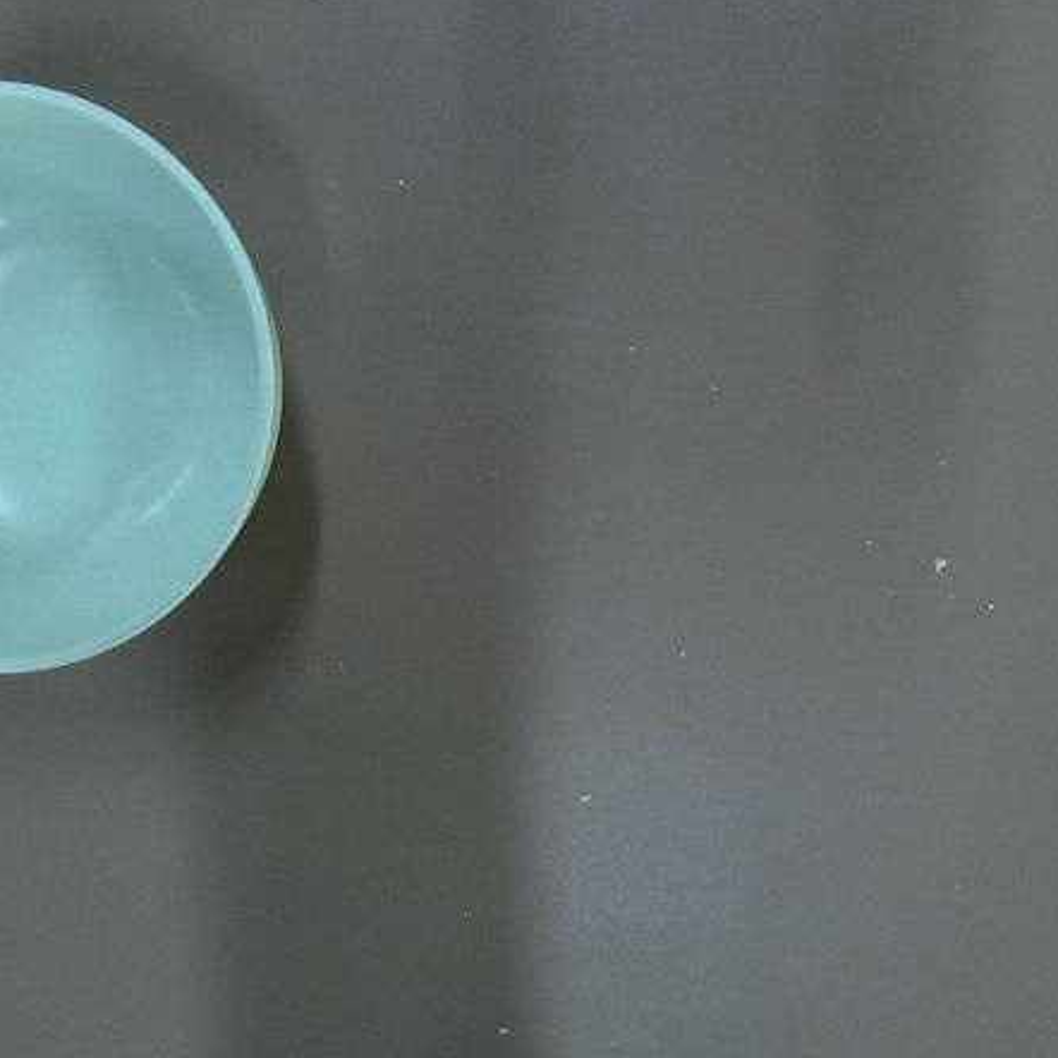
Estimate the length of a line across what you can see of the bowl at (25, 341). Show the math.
Real size ≈ 13.5 cm
Edge pixels: (23, 84), (23, 671)
Apparent size = 671 - 84 = 587 px
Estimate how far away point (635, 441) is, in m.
0.297
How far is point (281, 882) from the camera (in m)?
0.312
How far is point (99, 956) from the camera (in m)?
0.317
